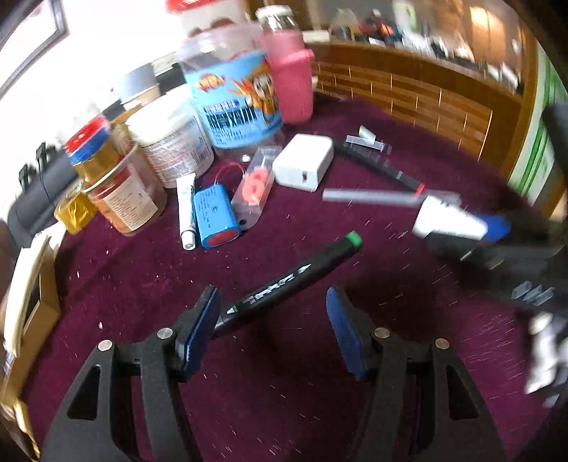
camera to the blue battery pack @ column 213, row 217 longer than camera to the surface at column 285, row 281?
Yes
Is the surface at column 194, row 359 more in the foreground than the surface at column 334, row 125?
Yes
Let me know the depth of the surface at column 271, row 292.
The surface at column 271, row 292 sits about 14.1 cm away.
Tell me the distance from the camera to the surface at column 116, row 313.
It's 16.4 cm away.
